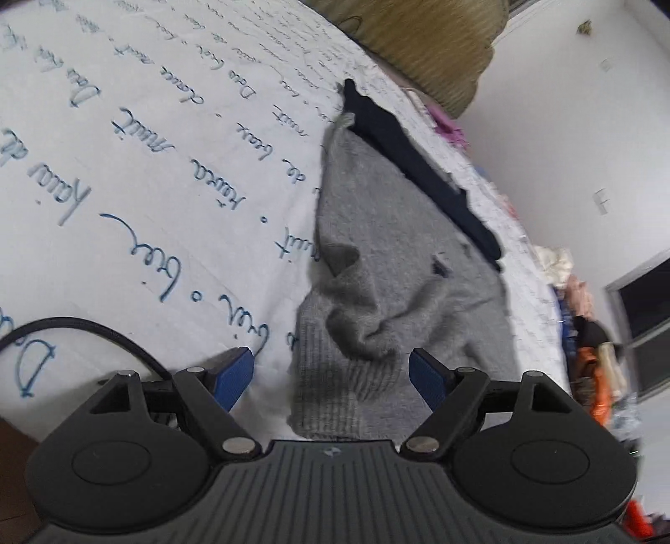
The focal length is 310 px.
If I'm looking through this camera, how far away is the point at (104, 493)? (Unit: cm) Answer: About 3.6 centimetres.
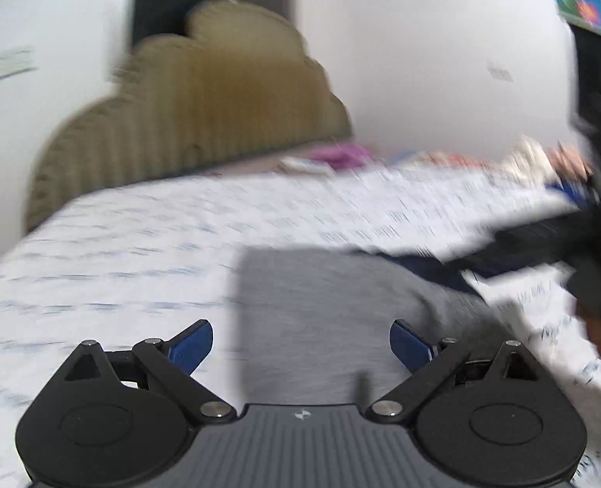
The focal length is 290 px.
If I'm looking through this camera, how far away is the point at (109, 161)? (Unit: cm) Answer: About 75.2 centimetres.
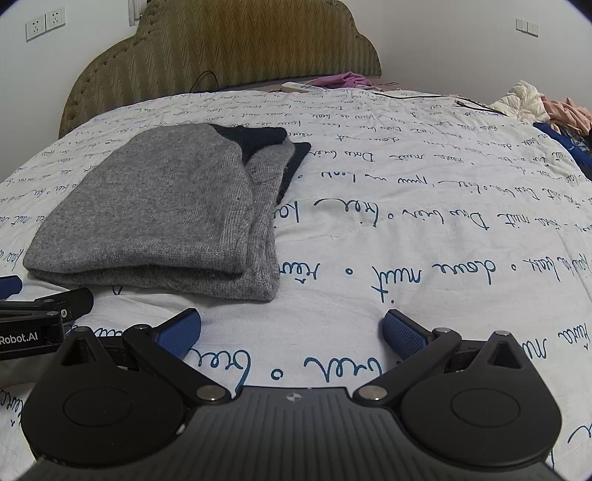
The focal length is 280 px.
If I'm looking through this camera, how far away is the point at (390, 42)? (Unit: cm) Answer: About 156.3 centimetres.
